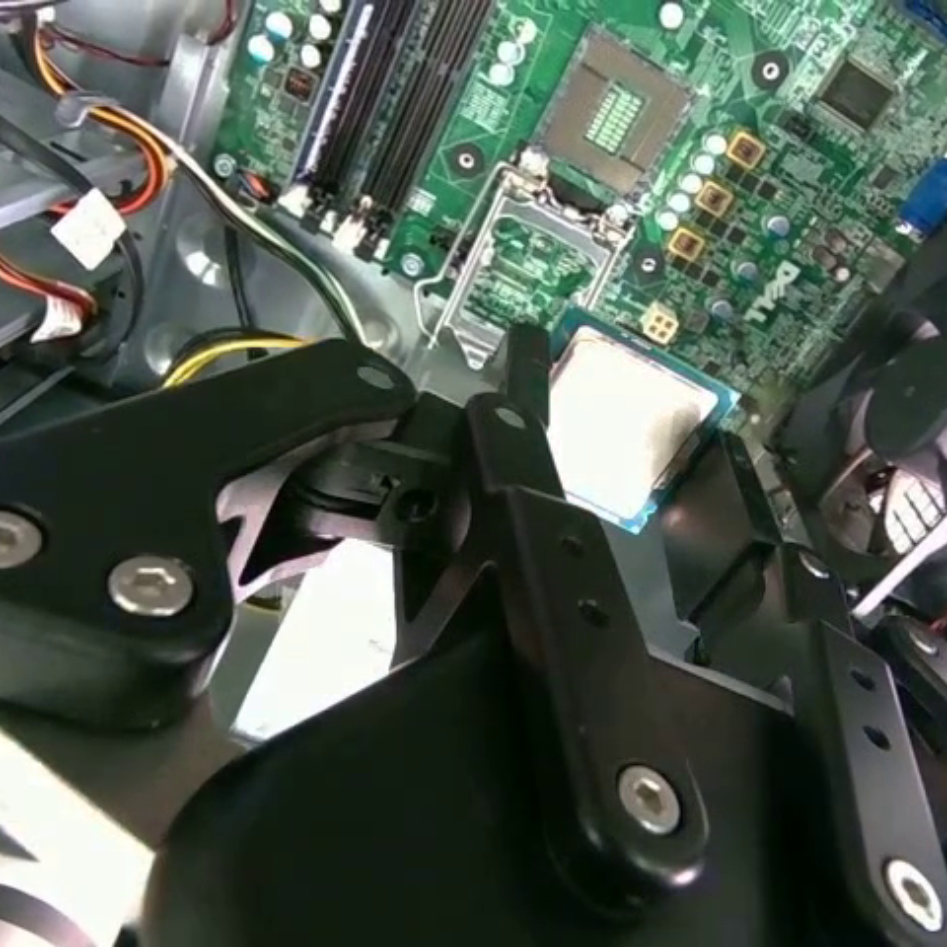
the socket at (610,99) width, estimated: 4.2 cm
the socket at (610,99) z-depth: 25.9 cm
